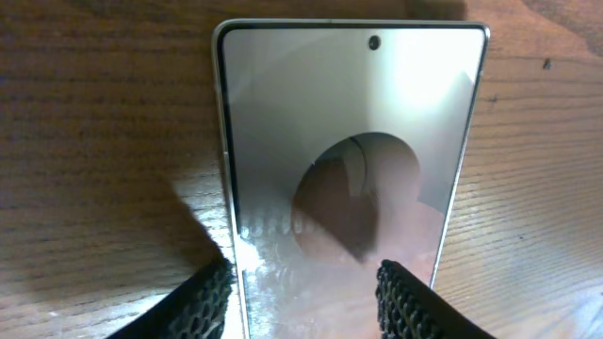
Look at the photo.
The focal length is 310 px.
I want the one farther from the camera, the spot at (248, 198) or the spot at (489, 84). the spot at (489, 84)
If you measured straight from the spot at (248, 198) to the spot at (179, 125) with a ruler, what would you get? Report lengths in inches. approximately 1.0 inches
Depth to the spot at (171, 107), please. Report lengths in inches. approximately 2.8 inches
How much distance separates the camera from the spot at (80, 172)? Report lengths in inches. approximately 2.7 inches
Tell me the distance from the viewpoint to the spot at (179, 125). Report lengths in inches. approximately 2.9 inches
